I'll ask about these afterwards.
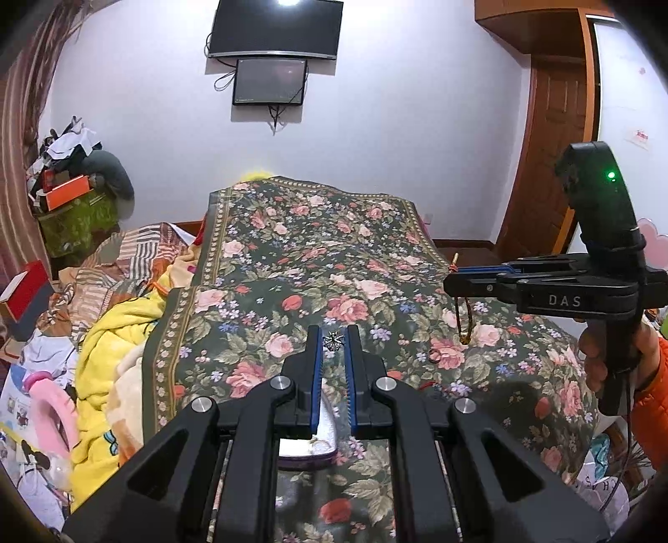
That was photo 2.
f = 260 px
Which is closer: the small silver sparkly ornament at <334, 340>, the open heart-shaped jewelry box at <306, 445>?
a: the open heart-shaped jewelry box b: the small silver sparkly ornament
a
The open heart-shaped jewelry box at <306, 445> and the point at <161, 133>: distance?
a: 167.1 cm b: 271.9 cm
a
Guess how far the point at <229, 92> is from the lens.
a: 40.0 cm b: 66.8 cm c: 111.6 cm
c
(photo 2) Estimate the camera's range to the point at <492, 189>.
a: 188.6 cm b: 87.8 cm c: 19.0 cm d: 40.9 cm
a
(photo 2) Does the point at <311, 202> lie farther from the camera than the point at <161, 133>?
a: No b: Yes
a
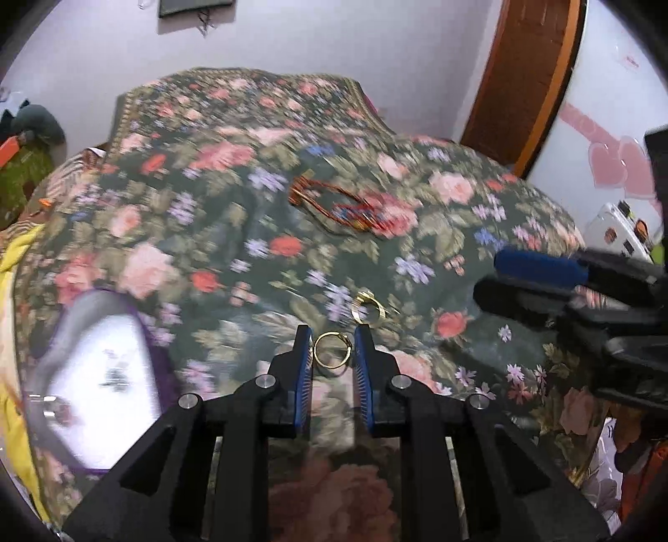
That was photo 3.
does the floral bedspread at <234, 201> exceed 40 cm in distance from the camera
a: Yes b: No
b
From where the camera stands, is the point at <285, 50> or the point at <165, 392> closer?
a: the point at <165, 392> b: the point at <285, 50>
a
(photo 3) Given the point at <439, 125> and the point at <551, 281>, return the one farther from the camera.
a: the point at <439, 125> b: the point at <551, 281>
a
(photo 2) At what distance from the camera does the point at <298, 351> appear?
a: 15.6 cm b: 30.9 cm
b
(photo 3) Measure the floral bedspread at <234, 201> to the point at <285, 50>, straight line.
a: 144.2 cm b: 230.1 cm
a
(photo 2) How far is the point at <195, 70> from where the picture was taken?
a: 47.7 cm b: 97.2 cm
b
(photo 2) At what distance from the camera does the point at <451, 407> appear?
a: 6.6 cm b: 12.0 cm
a
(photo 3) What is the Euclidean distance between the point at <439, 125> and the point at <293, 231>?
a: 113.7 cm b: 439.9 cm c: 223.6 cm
c
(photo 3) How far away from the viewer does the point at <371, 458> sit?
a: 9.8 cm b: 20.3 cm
a
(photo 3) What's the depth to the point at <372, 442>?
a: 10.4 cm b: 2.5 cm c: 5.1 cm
a
